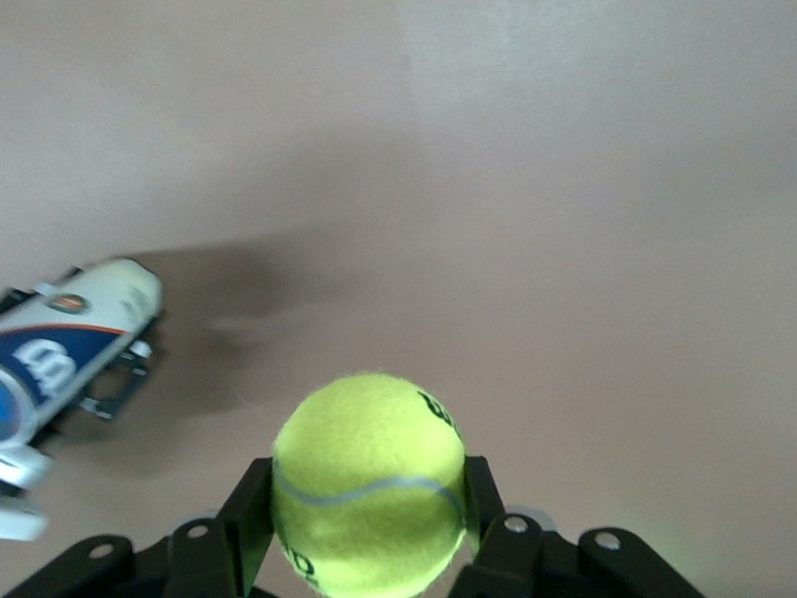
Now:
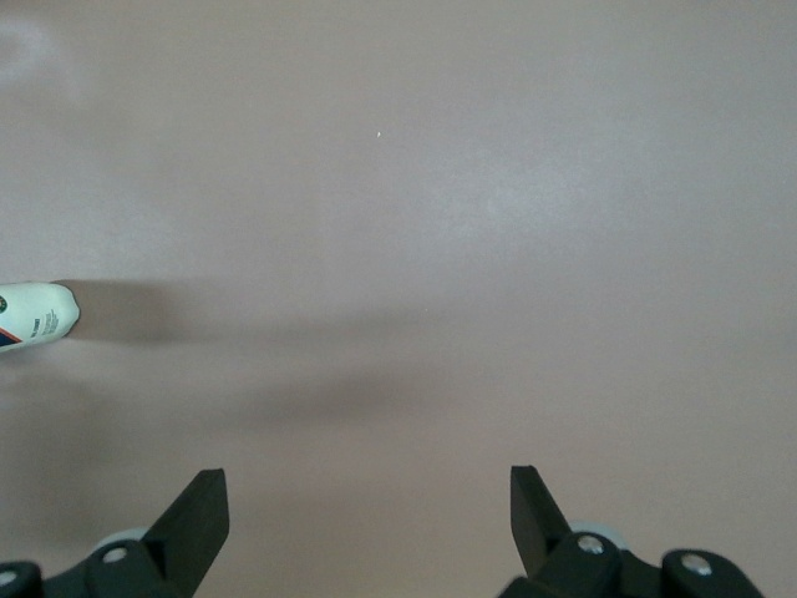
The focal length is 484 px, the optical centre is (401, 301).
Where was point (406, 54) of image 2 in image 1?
out of view
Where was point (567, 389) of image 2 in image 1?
[725, 278]
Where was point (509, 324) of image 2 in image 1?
[662, 214]
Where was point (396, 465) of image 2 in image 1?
[534, 384]
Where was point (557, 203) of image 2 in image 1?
[732, 48]
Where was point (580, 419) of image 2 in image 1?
[738, 307]
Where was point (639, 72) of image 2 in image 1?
out of view
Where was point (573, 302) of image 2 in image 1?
[741, 176]
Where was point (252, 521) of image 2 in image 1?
hidden
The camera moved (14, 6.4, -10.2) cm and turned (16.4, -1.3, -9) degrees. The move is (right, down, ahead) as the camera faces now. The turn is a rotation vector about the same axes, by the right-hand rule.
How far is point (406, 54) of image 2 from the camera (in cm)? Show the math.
Match in image 1: out of view, so can't triangulate
Depth by eye ~ 53.9 cm
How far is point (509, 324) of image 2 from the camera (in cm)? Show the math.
Match in image 1: (662, 214)
Lens distortion: small
With the camera's turn undone = (662, 214) rotated by (-16.4, 1.3, 9) degrees = (676, 396)
Shift in x = 676 - 509 = 167 px
Pixels from centre = 676 - 401 = 275 px
Depth = (focal length * move right - pixels from centre * move ahead) / shift = (484 * 14 - 275 * (-10.2)) / 167 = (6776 - (-2805)) / 167 = 9581 / 167 = 57.4 cm
